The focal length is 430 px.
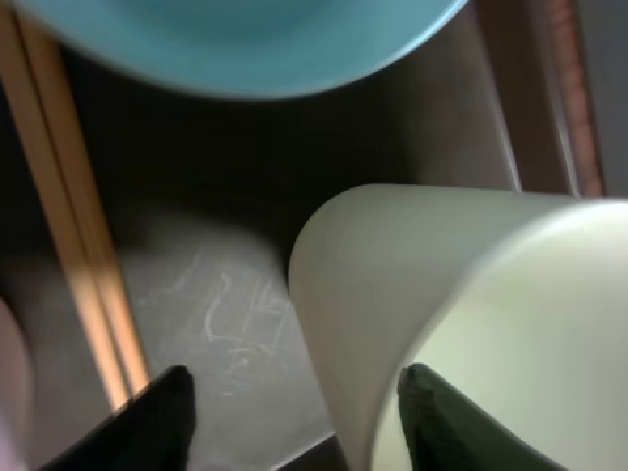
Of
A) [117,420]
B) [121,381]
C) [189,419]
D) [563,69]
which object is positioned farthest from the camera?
[563,69]

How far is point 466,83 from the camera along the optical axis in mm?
147

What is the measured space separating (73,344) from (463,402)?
0.378 ft

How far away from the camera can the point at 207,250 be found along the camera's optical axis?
134mm

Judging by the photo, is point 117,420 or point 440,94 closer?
point 117,420

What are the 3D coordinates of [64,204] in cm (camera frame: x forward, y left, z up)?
(11.7, 7.1, 0.9)

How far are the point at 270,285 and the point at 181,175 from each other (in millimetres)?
47

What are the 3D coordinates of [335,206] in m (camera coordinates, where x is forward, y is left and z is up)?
(0.132, -0.006, 0.009)

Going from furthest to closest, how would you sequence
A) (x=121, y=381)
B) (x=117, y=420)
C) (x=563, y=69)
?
(x=563, y=69), (x=121, y=381), (x=117, y=420)

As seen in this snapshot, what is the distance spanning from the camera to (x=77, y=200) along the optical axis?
118mm

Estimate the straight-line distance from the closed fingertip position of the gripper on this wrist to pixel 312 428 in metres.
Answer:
0.08

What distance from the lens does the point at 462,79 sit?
0.15 m

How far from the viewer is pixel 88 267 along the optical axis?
12.4 cm

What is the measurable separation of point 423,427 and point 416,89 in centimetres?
10.7

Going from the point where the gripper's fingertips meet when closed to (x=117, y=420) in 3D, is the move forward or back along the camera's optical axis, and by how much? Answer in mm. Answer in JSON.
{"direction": "back", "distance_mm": 29}

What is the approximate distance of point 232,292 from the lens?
0.462 feet

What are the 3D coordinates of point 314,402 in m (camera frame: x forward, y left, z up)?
(0.163, 0.000, -0.064)

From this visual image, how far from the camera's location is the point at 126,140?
0.389 feet

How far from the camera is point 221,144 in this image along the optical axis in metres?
0.13

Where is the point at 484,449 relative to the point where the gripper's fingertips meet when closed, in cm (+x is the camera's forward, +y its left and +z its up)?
(-3.6, -2.9, 0.5)

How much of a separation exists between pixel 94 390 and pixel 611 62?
0.21 meters

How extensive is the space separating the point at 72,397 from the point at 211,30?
0.12m

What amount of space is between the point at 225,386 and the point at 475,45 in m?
0.14

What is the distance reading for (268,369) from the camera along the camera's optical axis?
0.15m

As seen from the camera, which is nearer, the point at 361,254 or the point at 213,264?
the point at 361,254

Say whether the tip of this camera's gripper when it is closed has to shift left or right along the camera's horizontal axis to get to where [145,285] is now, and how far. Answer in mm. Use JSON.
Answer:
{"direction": "left", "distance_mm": 48}
